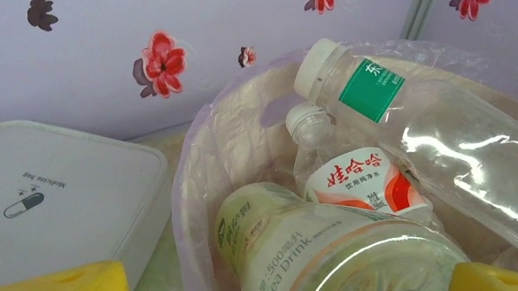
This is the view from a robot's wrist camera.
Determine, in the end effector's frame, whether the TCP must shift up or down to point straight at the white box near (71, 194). down
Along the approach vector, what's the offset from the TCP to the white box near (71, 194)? 251 mm
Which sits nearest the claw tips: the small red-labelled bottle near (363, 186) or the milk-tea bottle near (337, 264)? the milk-tea bottle
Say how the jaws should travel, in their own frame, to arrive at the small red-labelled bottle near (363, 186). 42 mm to the right, 40 mm down, 92 mm forward
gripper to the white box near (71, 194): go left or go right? left
